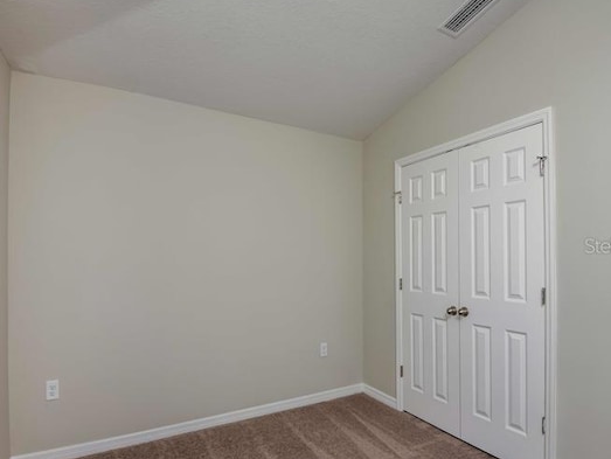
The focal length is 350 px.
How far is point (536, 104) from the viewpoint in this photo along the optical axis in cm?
209

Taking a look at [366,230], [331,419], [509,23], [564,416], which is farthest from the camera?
[366,230]

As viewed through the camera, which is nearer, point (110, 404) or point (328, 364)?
point (110, 404)

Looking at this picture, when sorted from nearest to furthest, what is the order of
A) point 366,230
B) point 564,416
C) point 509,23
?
1. point 564,416
2. point 509,23
3. point 366,230

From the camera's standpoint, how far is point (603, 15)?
6.05 ft

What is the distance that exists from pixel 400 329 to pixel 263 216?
4.95ft

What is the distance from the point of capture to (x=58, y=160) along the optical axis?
2237 mm

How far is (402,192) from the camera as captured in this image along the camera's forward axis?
2.99 m

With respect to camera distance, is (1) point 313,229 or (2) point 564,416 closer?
(2) point 564,416

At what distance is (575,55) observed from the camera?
76.4 inches

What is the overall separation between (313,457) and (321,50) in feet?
8.66

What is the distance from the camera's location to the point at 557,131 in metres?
2.00

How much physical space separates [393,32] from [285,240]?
1.70m

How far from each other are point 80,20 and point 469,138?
2.42 meters

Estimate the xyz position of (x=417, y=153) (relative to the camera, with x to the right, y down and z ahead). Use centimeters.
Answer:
(90, -60, 285)

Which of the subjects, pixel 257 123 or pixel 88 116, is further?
pixel 257 123

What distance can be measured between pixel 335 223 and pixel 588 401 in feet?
7.05

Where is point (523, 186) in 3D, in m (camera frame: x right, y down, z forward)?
(1.31, -0.25, 2.13)

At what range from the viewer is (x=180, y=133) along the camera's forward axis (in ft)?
8.62

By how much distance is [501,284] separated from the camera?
2.23m

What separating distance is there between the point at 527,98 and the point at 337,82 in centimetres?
123

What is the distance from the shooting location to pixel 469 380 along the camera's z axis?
2.39 meters

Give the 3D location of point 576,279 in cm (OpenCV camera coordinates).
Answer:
(145, 27, 189)
